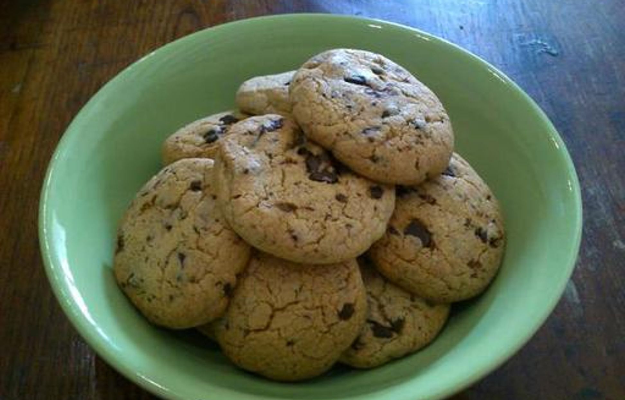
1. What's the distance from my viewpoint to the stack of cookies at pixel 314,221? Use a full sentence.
Relative to the camera, the stack of cookies at pixel 314,221 sits at a depth of 0.389 m.
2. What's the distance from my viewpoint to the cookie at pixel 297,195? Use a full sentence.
Relative to the camera, the cookie at pixel 297,195 sits at a depth of 0.396 m.
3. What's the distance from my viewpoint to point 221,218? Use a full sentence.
Relative to the camera, point 221,218 sits at a depth of 0.406 m.
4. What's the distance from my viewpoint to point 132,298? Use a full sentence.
Relative to the camera, point 132,298 sits at a depth of 0.419 m.
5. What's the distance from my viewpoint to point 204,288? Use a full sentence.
Relative to the camera, point 204,288 sits at a depth of 0.401 m.
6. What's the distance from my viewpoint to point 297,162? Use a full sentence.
Relative to the camera, point 297,162 sits at a depth of 0.405 m.
